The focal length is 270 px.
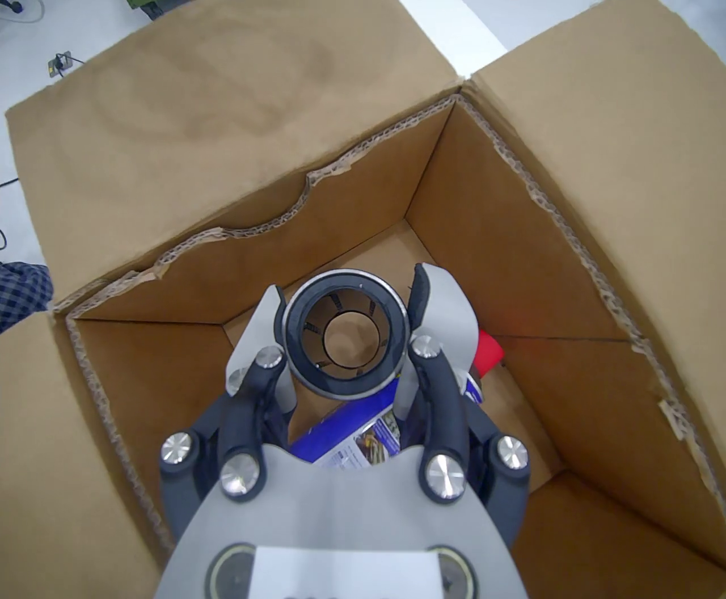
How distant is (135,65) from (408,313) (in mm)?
186

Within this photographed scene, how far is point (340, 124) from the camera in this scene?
13.0 centimetres

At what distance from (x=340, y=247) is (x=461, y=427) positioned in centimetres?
20.1

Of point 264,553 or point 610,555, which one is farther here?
point 610,555

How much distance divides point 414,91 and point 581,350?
0.529 feet

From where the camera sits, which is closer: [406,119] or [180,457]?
[180,457]

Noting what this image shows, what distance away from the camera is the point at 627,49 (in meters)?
0.11

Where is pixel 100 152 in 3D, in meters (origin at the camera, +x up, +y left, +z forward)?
(0.068, 0.126, 0.125)

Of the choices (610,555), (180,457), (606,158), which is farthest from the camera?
(610,555)

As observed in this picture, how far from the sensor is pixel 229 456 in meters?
0.06

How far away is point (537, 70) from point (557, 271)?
98mm

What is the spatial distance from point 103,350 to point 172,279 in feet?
0.16

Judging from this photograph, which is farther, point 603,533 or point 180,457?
point 603,533

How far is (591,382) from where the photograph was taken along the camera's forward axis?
5.72 inches

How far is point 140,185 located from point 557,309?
0.730 ft

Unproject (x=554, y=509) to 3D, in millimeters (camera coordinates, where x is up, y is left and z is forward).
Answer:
(-188, -170, 211)

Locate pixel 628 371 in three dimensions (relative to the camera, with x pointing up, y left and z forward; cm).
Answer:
(-3.9, -12.9, 11.8)

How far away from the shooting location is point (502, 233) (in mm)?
154

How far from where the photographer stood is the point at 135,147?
0.13 meters

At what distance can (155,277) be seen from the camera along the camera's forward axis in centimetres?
13.4

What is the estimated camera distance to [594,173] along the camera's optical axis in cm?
11.3

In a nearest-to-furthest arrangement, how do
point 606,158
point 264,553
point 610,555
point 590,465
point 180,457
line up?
point 264,553 < point 180,457 < point 606,158 < point 610,555 < point 590,465

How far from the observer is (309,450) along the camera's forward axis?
0.20 meters
